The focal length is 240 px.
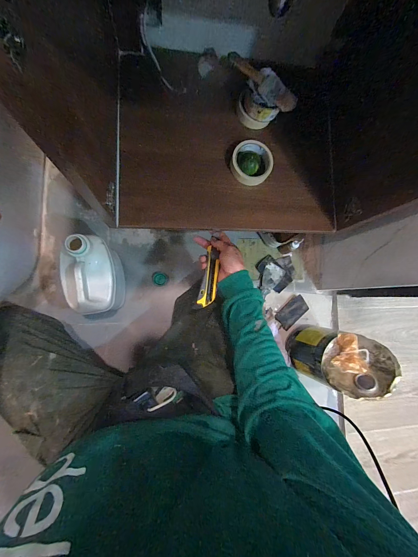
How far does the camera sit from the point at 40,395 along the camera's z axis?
45.2 cm

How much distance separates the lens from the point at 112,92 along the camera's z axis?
50.8cm

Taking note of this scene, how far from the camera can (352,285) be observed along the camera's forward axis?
2.295ft

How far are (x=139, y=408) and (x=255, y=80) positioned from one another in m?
0.681

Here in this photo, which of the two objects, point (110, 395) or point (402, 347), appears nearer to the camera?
point (110, 395)

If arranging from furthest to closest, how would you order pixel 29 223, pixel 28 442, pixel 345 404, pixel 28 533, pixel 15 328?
pixel 345 404, pixel 29 223, pixel 15 328, pixel 28 442, pixel 28 533

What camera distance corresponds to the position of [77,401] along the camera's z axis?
47.2 cm

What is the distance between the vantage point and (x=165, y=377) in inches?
19.33

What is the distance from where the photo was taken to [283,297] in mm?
828

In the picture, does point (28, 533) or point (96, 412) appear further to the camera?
point (96, 412)

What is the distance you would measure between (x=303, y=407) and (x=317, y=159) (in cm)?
53.4

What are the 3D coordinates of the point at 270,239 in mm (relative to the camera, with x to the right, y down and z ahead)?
(204, -131, 809)

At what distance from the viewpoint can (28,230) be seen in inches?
25.68

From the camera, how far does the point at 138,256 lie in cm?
77.0

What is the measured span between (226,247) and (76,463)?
42.3 centimetres

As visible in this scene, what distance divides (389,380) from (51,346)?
28.96 inches

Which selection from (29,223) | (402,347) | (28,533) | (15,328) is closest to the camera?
(28,533)

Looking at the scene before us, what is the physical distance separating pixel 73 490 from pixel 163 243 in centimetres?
61.9

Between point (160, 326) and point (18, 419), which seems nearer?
point (18, 419)

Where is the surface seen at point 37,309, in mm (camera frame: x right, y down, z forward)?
(-499, 91, 710)

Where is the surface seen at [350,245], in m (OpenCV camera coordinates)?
(0.411, -0.095, 0.711)

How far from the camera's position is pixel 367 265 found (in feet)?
2.138

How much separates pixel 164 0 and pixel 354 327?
1.043 meters
